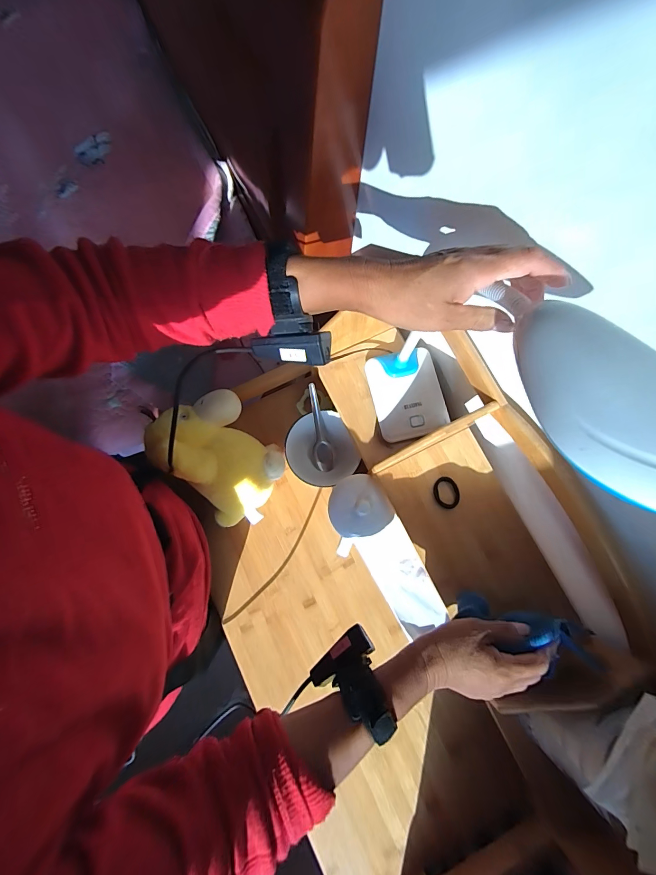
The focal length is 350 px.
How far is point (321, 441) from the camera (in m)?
0.582
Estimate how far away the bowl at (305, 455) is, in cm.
60.2
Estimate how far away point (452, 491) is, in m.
0.493
